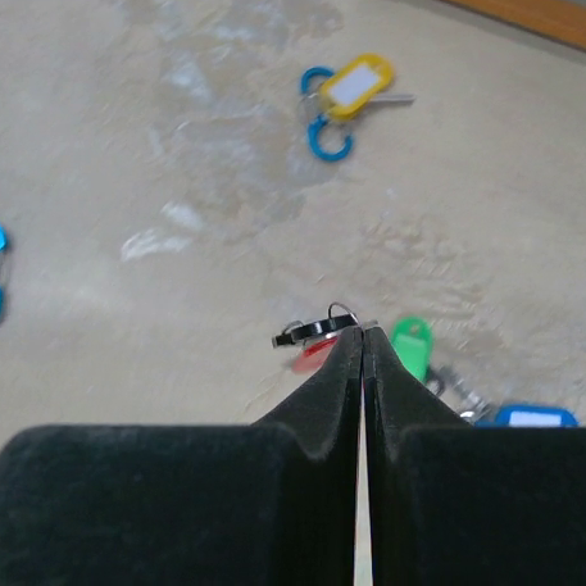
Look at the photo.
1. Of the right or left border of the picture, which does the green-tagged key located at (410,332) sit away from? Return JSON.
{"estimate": "left"}
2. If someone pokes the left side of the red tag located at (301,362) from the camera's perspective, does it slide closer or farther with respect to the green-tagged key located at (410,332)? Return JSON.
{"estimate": "closer"}
